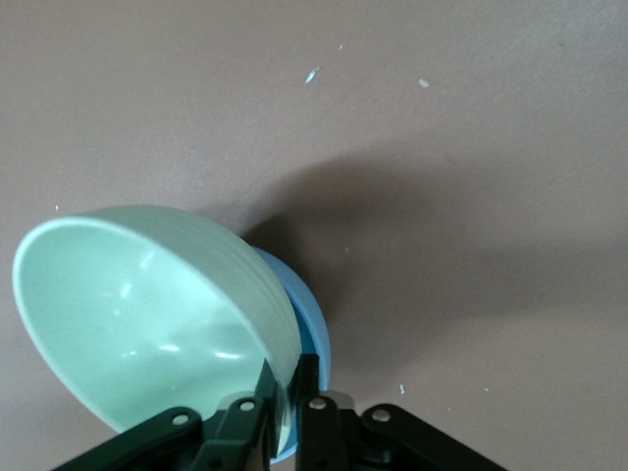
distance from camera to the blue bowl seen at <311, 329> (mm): 177
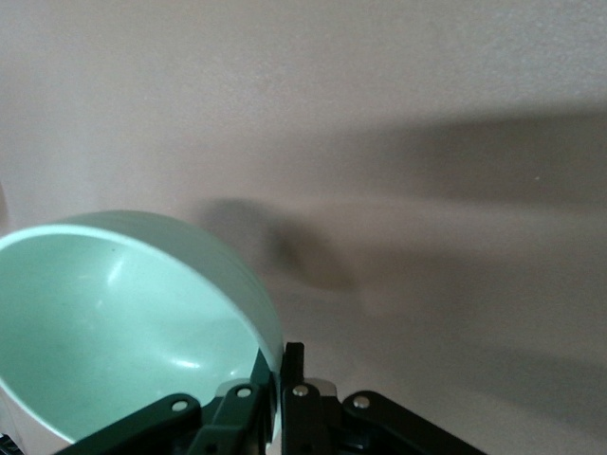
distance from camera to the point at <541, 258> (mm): 126
